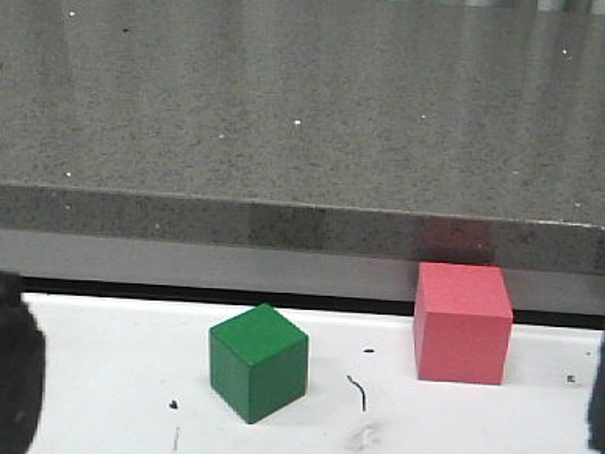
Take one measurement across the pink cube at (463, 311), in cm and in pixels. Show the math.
Actual size ≈ 8.0 cm
Endpoints: (459, 380), (466, 266)
Apparent size = √((466 - 459)² + (380 - 266)²) = 114 px
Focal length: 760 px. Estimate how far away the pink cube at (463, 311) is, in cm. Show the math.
Depth = focal length · actual size / apparent size = 760 · 8.0 / 114 = 53.3 cm
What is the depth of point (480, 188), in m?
0.60
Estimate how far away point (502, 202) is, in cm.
58.5
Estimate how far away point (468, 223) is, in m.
0.57
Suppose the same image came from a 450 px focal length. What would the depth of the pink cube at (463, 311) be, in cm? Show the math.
Depth = focal length · actual size / apparent size = 450 · 8.0 / 114 = 31.6 cm
